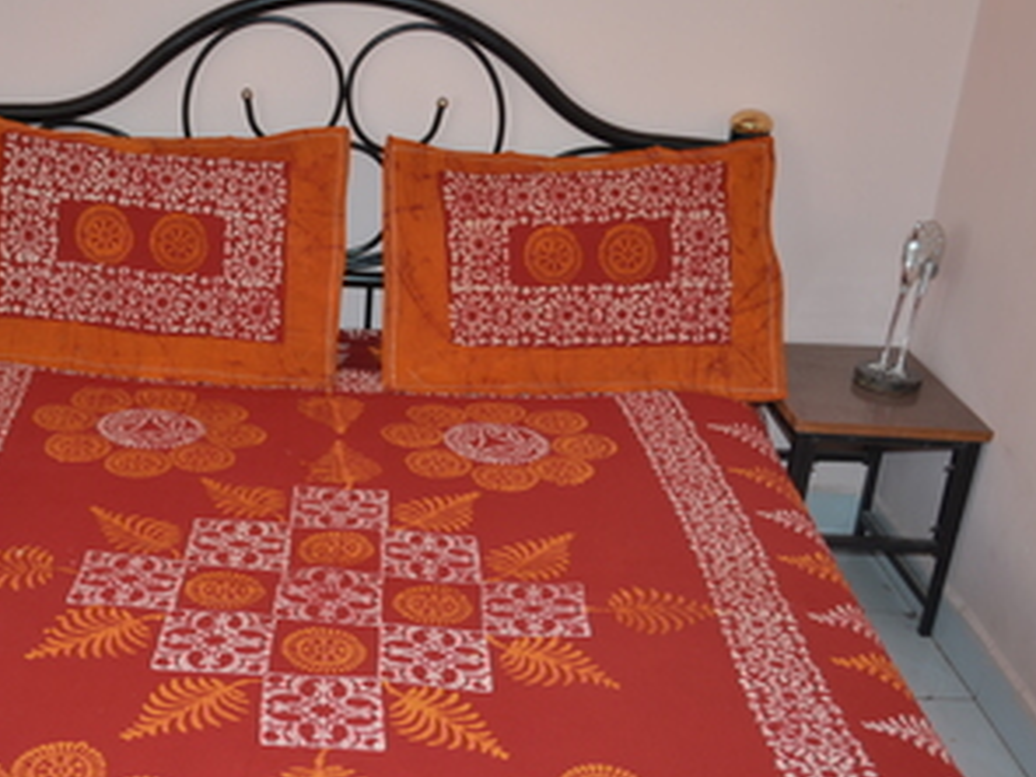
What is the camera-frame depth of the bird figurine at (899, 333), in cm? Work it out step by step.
Opposite edges: (916, 222), (886, 394)
Actual size parallel to the image plane: about 32.6 cm
Apparent size = sqrt((916 - 886)^2 + (394 - 222)^2) = 175 px
Focal length: about 1450 px
Depth = focal length * actual size / apparent size = 1450 * 32.6 / 175 = 270.1 cm
